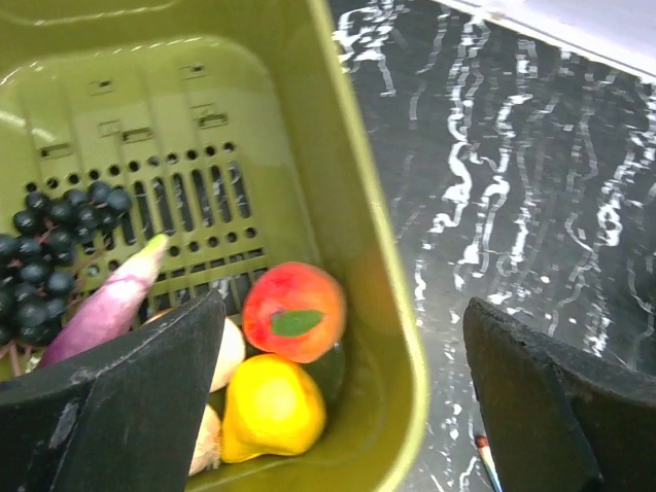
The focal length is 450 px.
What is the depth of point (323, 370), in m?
0.364
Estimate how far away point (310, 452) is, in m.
0.303
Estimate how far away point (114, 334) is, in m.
0.307
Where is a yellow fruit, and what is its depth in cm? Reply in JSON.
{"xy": [274, 405], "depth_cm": 29.6}
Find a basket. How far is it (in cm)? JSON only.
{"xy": [177, 98], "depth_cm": 37.8}
